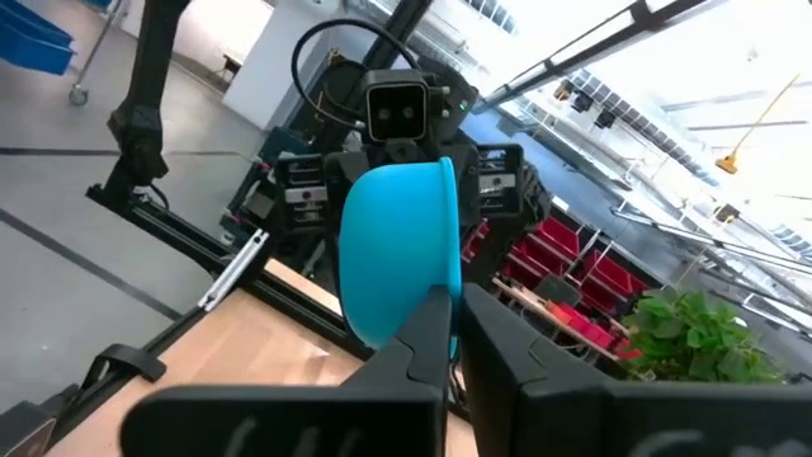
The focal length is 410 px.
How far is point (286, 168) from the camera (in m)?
0.307
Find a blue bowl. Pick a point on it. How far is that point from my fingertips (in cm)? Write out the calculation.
Where the fingertips would meet: pixel (447, 301), depth ≈ 10.9 cm
Blue bowl: pixel (399, 239), depth ≈ 10.9 cm
Ahead = object depth - fingertip depth = 10.9 - 10.9 = 0.0 cm
Right of the fingertips ≈ -1.3 cm
Down from the fingertips ≈ -1.6 cm
Total distance = √(ahead² + right² + down²) = √(0.0² + (-1.3)² + (-1.6)²) = 2.1 cm
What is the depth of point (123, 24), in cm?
447.1
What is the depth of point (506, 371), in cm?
6.3
